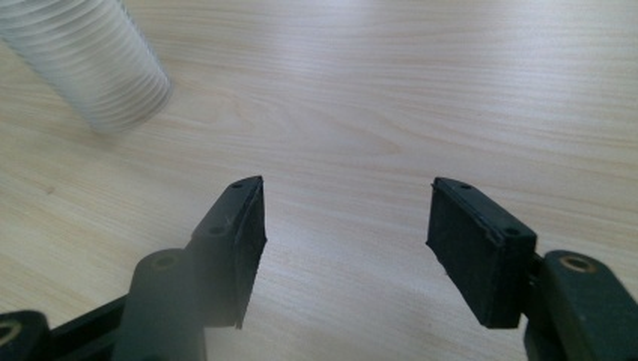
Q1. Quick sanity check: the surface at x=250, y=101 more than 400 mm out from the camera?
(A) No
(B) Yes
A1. (A) No

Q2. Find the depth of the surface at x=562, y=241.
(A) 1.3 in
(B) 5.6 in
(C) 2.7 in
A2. (B) 5.6 in

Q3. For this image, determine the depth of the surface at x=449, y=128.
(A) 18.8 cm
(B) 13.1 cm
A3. (A) 18.8 cm

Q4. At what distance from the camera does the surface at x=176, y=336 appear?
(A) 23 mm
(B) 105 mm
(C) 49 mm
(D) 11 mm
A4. (C) 49 mm

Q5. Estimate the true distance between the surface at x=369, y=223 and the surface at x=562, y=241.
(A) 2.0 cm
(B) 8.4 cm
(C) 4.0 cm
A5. (B) 8.4 cm

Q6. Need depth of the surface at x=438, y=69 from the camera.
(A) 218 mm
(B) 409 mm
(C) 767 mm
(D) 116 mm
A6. (A) 218 mm

